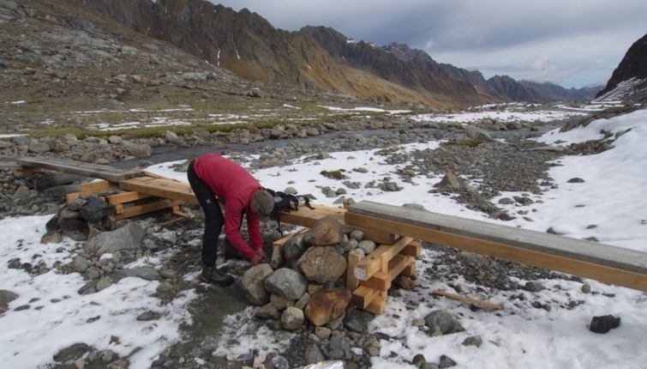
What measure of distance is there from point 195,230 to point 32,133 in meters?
18.6

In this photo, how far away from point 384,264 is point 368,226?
27.9 inches

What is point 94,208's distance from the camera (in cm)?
744

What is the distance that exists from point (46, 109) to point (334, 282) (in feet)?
118

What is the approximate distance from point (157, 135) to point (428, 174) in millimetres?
16743

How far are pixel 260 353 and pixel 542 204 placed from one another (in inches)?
316

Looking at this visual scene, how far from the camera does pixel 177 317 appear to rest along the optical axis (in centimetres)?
490

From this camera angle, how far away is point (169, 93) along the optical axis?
153 feet

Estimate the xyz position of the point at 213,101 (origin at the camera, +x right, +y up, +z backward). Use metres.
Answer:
(-13.42, 10.11, -45.97)

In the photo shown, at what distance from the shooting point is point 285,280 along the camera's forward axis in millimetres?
4824

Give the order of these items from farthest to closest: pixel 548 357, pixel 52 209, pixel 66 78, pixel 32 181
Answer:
pixel 66 78 → pixel 32 181 → pixel 52 209 → pixel 548 357

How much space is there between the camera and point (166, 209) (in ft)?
28.6

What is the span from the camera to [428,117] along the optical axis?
45.6 m

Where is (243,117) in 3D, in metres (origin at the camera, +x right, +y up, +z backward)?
(-7.58, 6.40, -35.75)

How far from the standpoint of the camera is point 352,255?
498 centimetres

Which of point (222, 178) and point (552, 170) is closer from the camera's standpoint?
point (222, 178)

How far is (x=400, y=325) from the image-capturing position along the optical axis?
4719mm

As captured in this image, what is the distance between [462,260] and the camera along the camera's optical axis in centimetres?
640

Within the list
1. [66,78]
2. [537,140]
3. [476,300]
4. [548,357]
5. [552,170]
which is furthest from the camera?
[66,78]

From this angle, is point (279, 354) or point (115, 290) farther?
point (115, 290)

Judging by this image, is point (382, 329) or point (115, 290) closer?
point (382, 329)

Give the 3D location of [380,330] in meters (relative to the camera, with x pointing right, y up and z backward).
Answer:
(0.71, -1.80, -4.63)

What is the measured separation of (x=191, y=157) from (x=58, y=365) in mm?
13362
